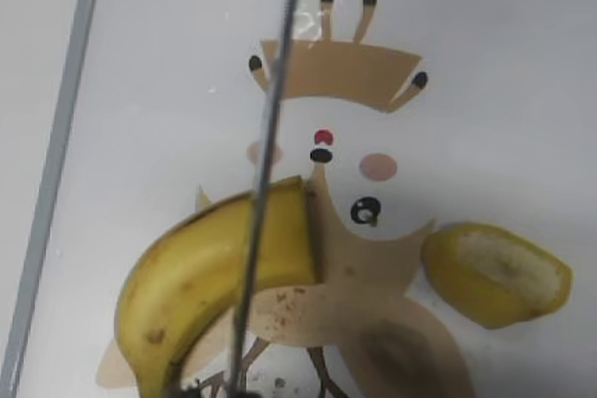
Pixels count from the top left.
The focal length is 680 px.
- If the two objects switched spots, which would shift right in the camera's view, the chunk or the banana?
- The banana
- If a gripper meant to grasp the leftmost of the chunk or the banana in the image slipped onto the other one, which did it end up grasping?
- The chunk
